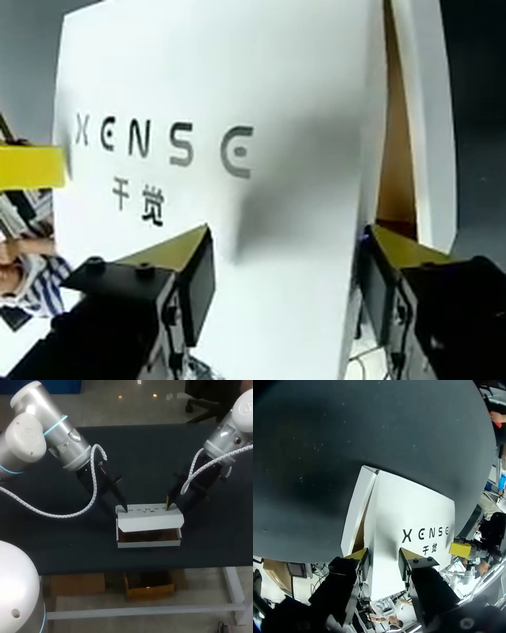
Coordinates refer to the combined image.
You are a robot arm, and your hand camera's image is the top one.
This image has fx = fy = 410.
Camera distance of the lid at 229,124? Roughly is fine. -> It's roughly 11 cm from the lens.
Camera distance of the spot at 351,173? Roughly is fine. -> It's roughly 9 cm from the lens.
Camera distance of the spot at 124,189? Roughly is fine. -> It's roughly 17 cm from the lens.
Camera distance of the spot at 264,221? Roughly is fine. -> It's roughly 11 cm from the lens.
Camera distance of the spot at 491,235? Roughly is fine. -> It's roughly 17 cm from the lens.
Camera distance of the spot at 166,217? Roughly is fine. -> It's roughly 16 cm from the lens.
